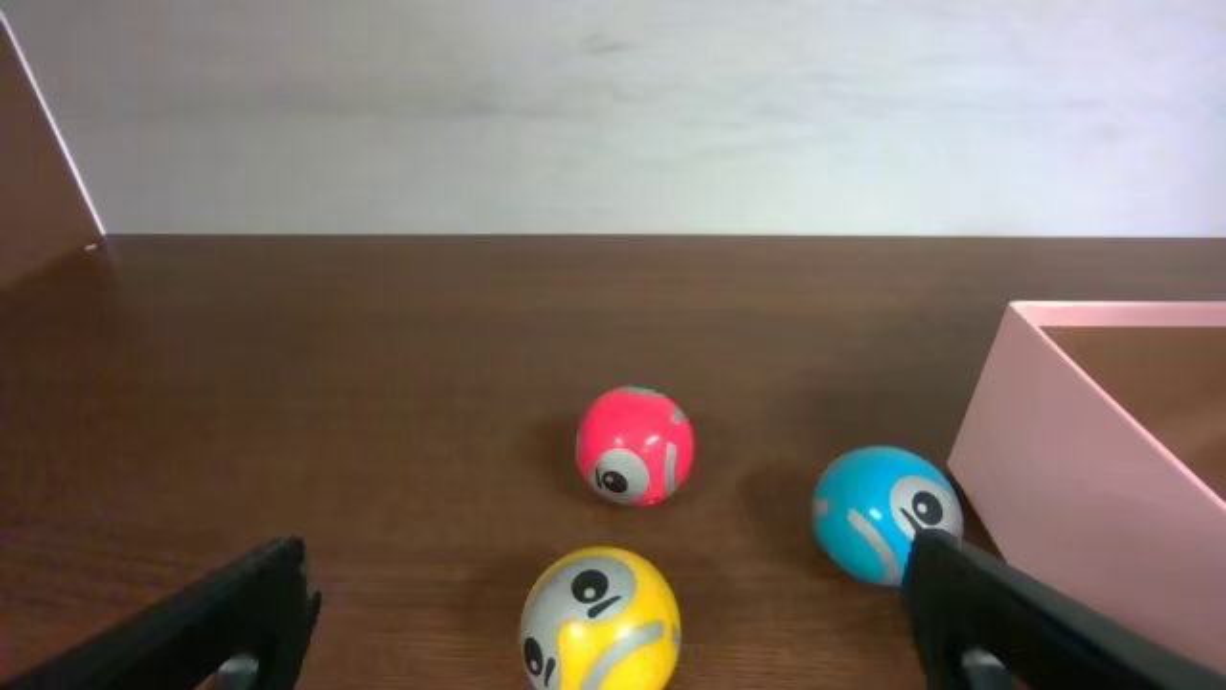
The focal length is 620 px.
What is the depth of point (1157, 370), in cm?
30.4
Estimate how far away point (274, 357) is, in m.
0.44
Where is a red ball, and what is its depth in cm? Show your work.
Location: (636, 432)
Opposite edges: (577, 446), (694, 446)
Apparent size = 694 - 577 = 117 px
Physical size: about 5.6 cm
Depth = focal length * physical size / apparent size = 620 * 5.6 / 117 = 29.7 cm
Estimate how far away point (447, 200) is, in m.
0.61
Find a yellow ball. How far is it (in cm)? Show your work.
Location: (602, 616)
Opposite edges: (522, 618), (679, 618)
Apparent size = 679 - 522 = 157 px
Physical size: about 5.4 cm
Depth = focal length * physical size / apparent size = 620 * 5.4 / 157 = 21.3 cm
